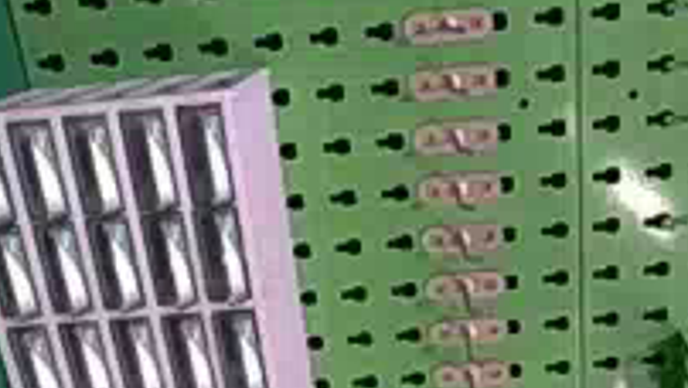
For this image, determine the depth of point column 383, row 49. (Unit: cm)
65.6 centimetres
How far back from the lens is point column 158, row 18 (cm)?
66.4 centimetres
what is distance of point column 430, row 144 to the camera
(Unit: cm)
67.9 centimetres
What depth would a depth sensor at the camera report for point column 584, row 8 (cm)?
63.2 centimetres
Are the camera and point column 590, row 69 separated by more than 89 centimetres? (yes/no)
no
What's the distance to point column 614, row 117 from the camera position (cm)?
68.5 centimetres
